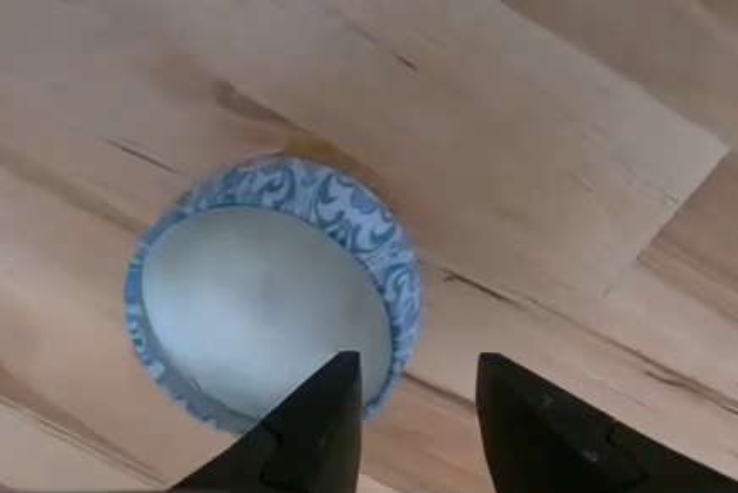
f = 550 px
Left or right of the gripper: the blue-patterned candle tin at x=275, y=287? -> left
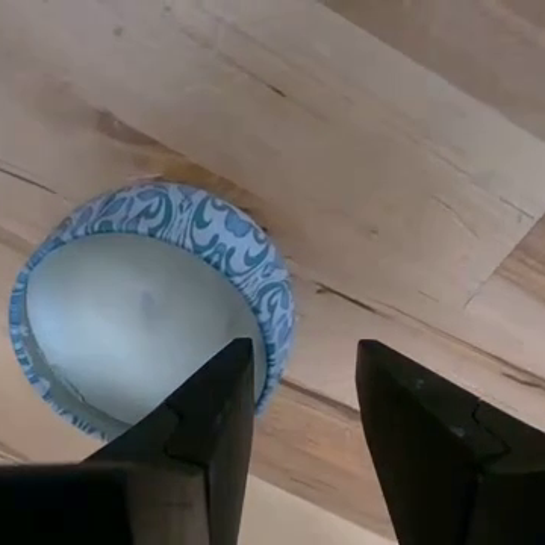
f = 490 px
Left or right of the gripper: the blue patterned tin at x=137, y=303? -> left
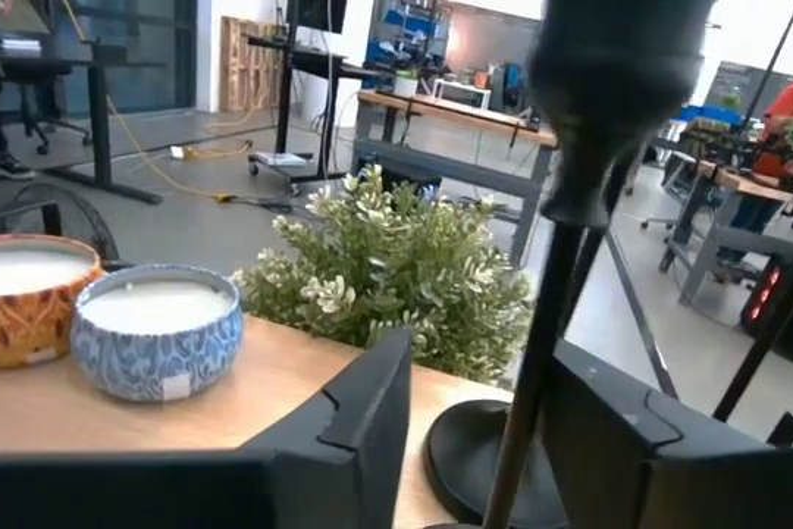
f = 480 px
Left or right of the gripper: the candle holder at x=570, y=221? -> right
